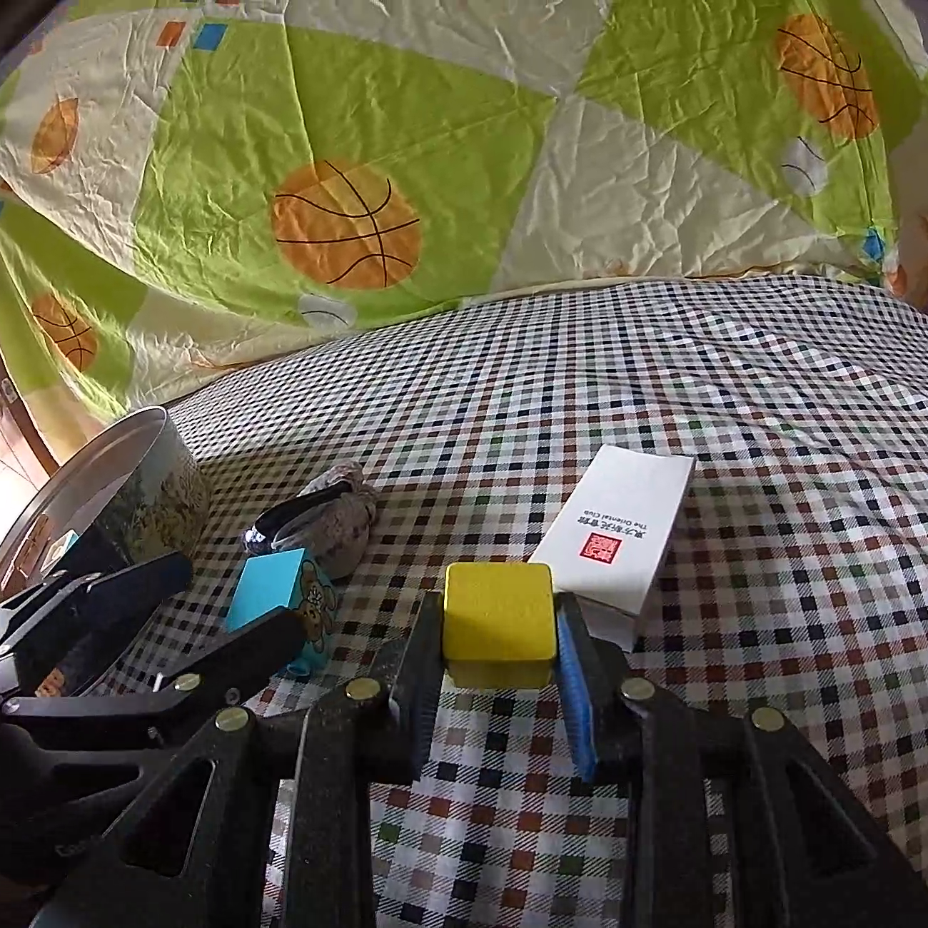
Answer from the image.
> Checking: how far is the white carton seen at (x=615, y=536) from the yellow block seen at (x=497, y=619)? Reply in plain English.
The segment joining the white carton seen at (x=615, y=536) and the yellow block seen at (x=497, y=619) has a length of 5.4 cm.
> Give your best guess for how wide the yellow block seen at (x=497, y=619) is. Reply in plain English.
The yellow block seen at (x=497, y=619) is roughly 2.8 cm across.
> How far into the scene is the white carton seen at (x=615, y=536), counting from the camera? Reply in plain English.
The range from the camera to the white carton seen at (x=615, y=536) is 13.9 cm.
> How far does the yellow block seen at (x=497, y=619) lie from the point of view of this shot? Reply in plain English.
From the lens, the yellow block seen at (x=497, y=619) is about 10.6 cm away.
